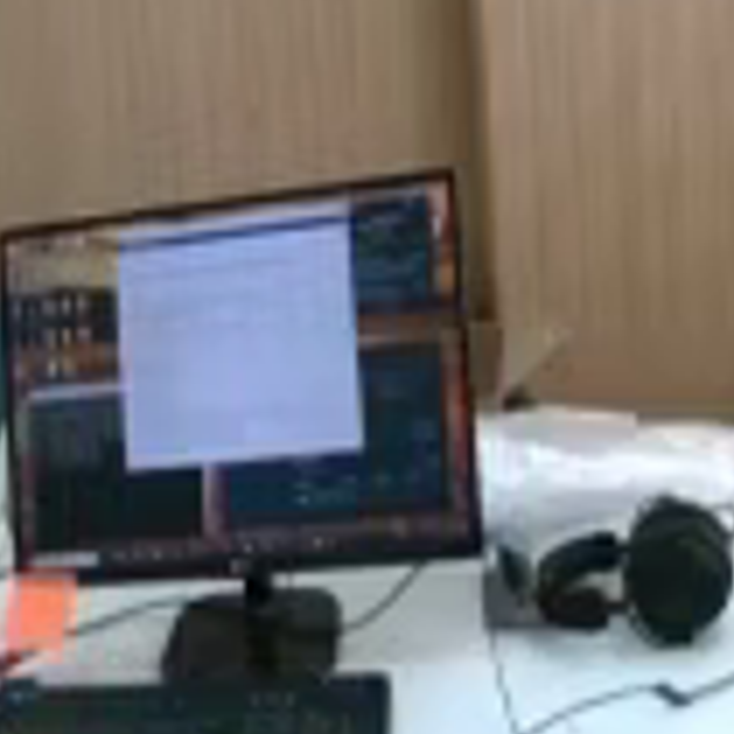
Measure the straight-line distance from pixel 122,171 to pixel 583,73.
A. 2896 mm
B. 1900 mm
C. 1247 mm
C

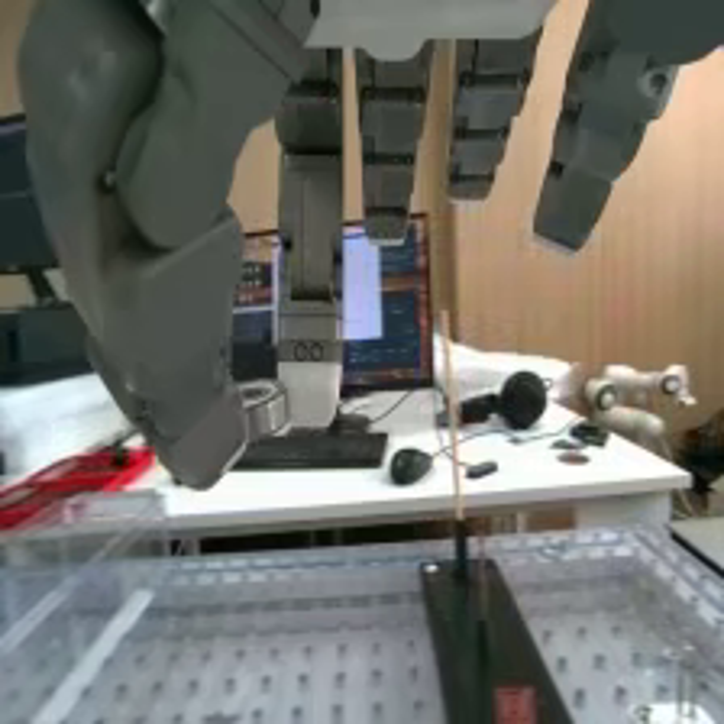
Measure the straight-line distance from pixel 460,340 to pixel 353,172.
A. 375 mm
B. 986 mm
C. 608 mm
B

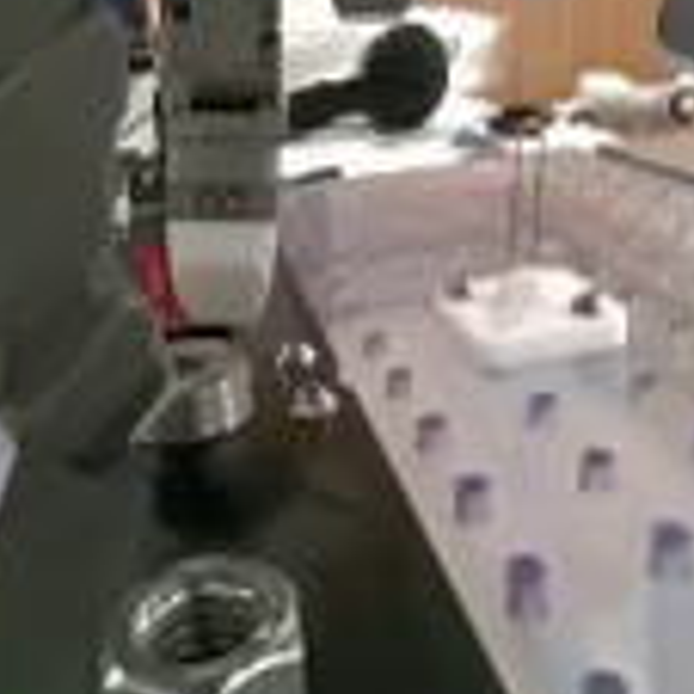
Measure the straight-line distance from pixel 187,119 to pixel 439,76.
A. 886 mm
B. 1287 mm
A

